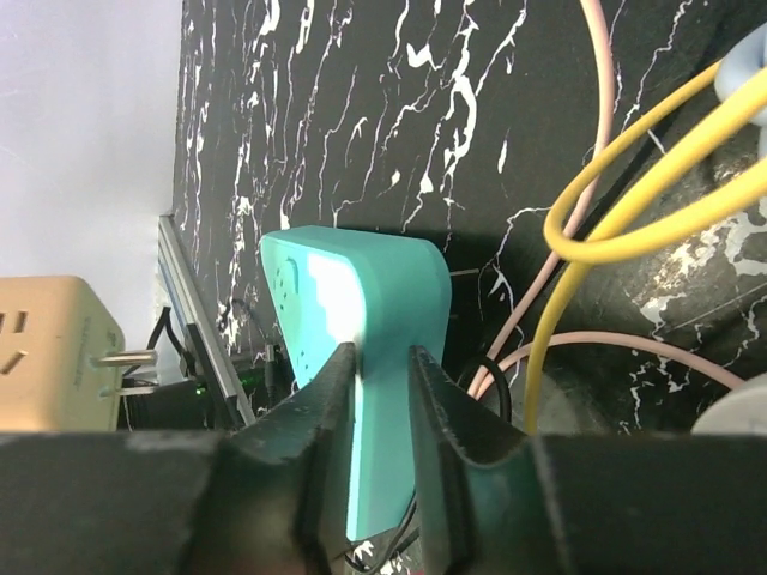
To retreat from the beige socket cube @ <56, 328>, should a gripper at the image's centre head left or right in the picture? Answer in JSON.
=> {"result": "right"}
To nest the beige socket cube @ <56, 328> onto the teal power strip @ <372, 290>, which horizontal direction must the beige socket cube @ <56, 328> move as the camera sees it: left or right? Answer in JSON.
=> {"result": "right"}
